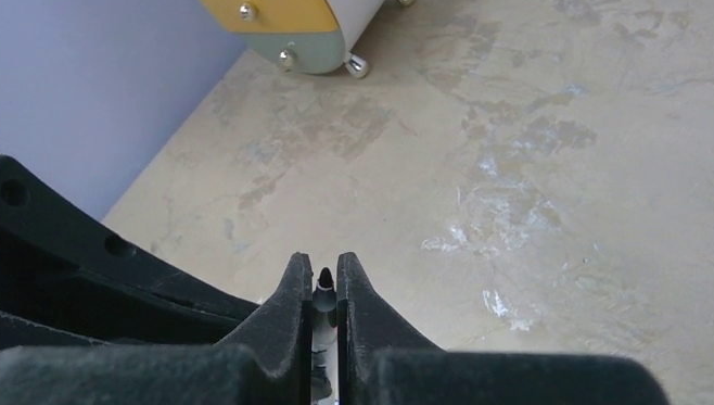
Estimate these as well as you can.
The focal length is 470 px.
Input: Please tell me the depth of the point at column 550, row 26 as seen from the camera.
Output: 490mm
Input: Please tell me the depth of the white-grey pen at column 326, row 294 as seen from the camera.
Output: 113mm
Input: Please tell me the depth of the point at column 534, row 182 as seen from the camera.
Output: 406mm
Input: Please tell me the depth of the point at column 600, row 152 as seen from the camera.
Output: 392mm
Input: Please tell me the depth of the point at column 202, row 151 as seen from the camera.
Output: 702mm
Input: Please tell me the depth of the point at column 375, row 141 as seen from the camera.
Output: 528mm
